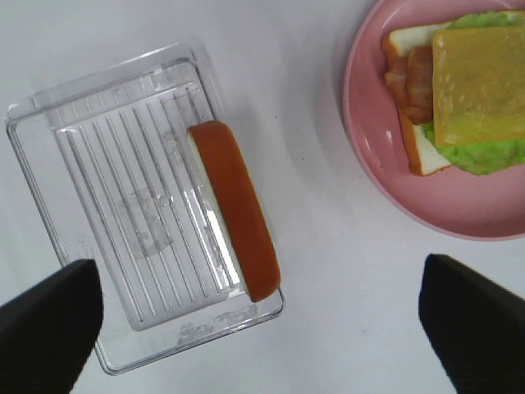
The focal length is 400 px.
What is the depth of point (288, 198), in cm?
32.6
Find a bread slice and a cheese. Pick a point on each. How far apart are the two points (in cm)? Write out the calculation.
Bread slice: pixel (425, 160), depth ≈ 29.9 cm
Cheese: pixel (478, 78), depth ≈ 28.6 cm
Gap in the image plane ≈ 6.5 cm
Depth gap = 29.9 − 28.6 = 1.3 cm
Total distance = √(gap in the image plane² + depth gap²) = √(6.5² + 1.3²) = 6.6 cm
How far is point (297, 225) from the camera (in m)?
0.327
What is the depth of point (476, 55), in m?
0.285
